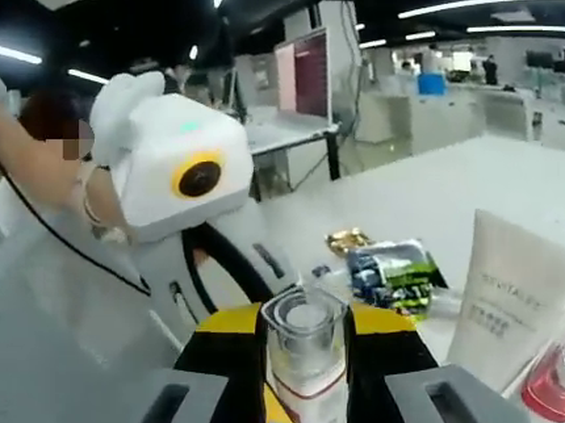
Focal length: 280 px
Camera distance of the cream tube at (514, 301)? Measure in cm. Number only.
8.1
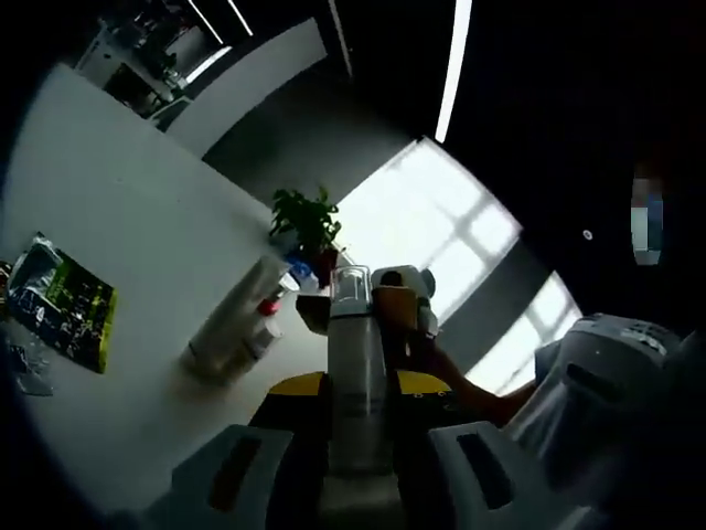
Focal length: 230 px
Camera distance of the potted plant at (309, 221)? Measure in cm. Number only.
102.1
